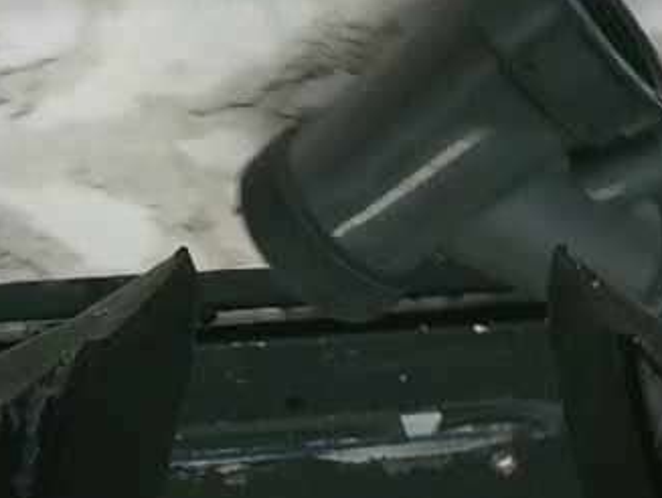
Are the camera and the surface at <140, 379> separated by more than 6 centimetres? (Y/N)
Y
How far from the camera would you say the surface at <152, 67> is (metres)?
0.228 metres
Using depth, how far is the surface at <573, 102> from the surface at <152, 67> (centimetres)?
12.2 centimetres
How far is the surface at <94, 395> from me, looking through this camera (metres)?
0.108 metres
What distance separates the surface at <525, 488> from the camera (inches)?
13.9 inches
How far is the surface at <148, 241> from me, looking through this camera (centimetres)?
26.7 centimetres
